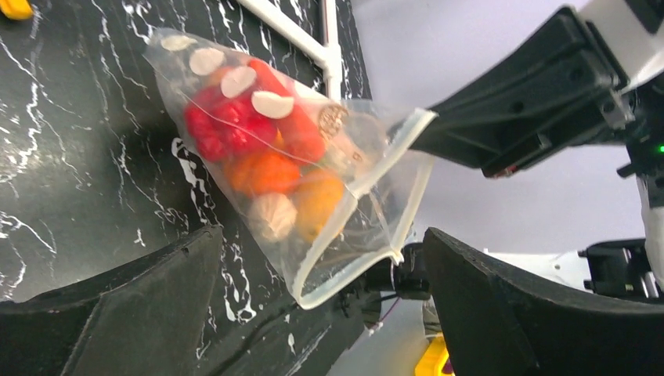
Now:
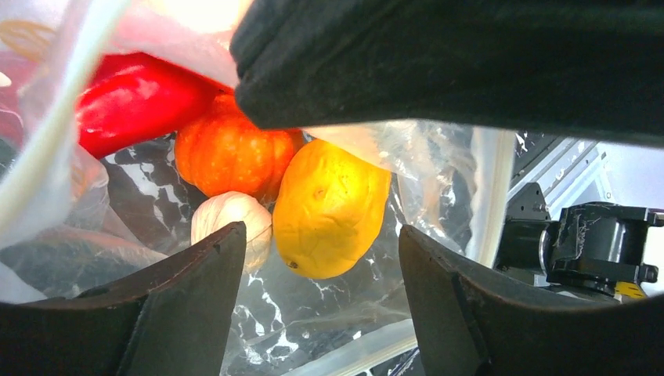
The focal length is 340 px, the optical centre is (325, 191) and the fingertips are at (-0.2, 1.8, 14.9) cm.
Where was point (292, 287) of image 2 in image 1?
[257, 270]
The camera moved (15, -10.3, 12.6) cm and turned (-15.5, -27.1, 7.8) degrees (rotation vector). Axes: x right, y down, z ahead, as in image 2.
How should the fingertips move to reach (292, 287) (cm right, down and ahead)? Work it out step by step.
In image 1: (257, 270)
Lens distortion: small
Without the rotation = (257, 270) rotated by (15.5, 27.1, -7.8) degrees = (426, 173)
Shift in x = 426 − 292 = 134 px
Pixels from centre = 426 − 325 = 101 px
Depth = (focal length × move right − pixels from centre × move ahead) / shift = (340 × 15 − 101 × 12.6) / 134 = (5100 − 1272.6) / 134 = 3827.4 / 134 = 28.6 cm
Right of the camera = (x − centre x) × depth / focal length = (292 − 325) × 28.6 / 340 = -2.8 cm
Down from the camera = (y − centre y) × depth / focal length = (287 − 191) × 28.6 / 340 = 8.1 cm
Offset = (right, down, depth) − fingertips = (-2.8, 8.1, 28.6) − (-0.2, 1.8, 14.9) = (-2.6, 6.3, 13.7) cm
Between the fingers? no
